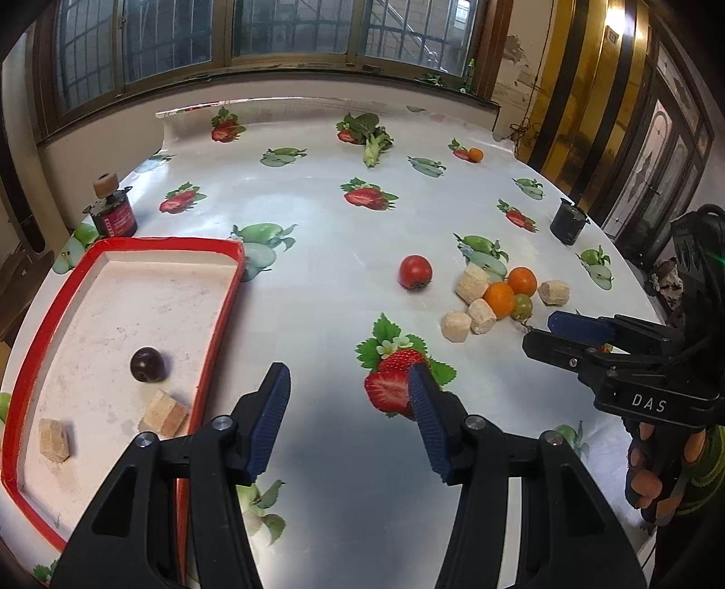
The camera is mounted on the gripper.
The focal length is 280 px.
Query: Taking pixel [253, 498] as the closer one, how much farther is pixel [321, 264]? Use a full sentence.
Result: The offset in depth of pixel [321, 264] relative to pixel [253, 498] is 13.6 centimeters.
Query: Between pixel [190, 161] and pixel [274, 92], what's closest to the camera? Use a full sentence.
Result: In the comparison between pixel [190, 161] and pixel [274, 92], the closer to the camera is pixel [190, 161].
Query: Report the point-to-point distance between pixel [274, 92] and pixel [299, 124]. Use a full sentence.
Result: The segment joining pixel [274, 92] and pixel [299, 124] has a length of 81.3 centimeters.
